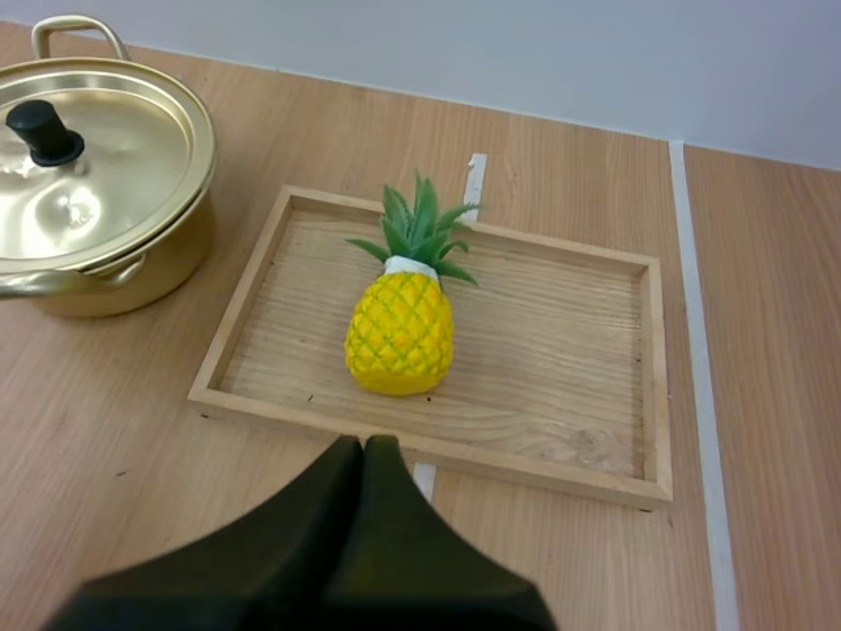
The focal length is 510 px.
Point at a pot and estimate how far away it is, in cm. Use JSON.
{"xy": [109, 143], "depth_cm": 28.8}
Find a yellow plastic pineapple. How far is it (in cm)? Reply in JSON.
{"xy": [398, 345], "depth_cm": 24.9}
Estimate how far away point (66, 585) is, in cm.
24.5
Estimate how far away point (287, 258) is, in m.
0.337
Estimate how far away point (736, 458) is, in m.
0.299
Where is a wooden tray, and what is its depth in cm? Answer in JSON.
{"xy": [553, 401], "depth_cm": 30.0}
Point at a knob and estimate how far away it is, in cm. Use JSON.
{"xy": [57, 145], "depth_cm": 27.0}
